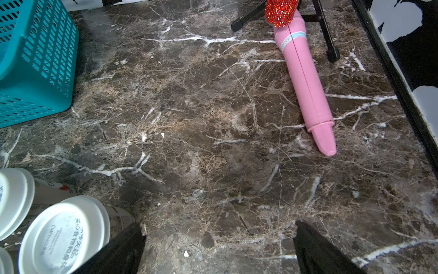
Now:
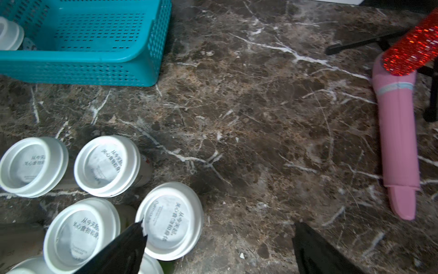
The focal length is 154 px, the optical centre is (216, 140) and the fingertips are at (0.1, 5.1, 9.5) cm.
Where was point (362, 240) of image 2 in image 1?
[301, 191]
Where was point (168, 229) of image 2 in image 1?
[67, 252]
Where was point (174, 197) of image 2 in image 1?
[72, 213]
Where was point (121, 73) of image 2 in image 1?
[14, 103]
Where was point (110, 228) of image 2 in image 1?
out of view
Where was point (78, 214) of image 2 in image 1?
out of view
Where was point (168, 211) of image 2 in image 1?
[68, 232]
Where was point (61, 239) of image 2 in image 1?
out of view
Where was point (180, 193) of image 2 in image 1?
[74, 206]
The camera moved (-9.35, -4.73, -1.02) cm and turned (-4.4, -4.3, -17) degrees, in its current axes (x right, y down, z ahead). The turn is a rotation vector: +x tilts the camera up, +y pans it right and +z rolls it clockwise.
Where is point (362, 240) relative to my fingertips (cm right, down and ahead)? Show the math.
Same point in image 1: (301, 191)
Lens distortion: small
Without the rotation = (301, 191) rotated by (4.4, 4.3, 17) degrees = (296, 204)
Parallax in x = 296 - 362 = -66 px
Pixels from centre = 296 - 216 = 80 px
Depth = (focal length × move right - pixels from centre × move ahead) / parallax = (154 × (-9.35) - 80 × (-1.02)) / (-66) = (-1439.9 - (-81.6)) / (-66) = -1358.3 / (-66) = 20.6 cm
Right of the camera ≈ 19.6 cm
Down from the camera ≈ 12.4 cm
From the fingertips = (right, down, depth) - fingertips = (19.6, 12.4, 20.6) - (0.1, 5.1, 9.5) = (19.5, 7.3, 11.1) cm
Between the fingers? no
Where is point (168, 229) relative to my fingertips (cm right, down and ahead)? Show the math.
Same point in image 1: (67, 252)
Lens distortion: small
Without the rotation = (67, 252) rotated by (4.4, 4.3, 17) degrees = (72, 187)
Parallax in x = 72 - 168 = -96 px
Pixels from centre = 72 - 216 = -144 px
Depth = (focal length × move right - pixels from centre × move ahead) / parallax = (154 × (-9.35) - (-144) × (-1.02)) / (-96) = (-1439.9 - 146.88) / (-96) = -1586.78 / (-96) = 16.5 cm
Right of the camera ≈ -5.3 cm
Down from the camera ≈ 8.8 cm
From the fingertips = (right, down, depth) - fingertips = (-5.3, 8.8, 16.5) - (0.1, 5.1, 9.5) = (-5.4, 3.7, 7.0) cm
Between the fingers? no
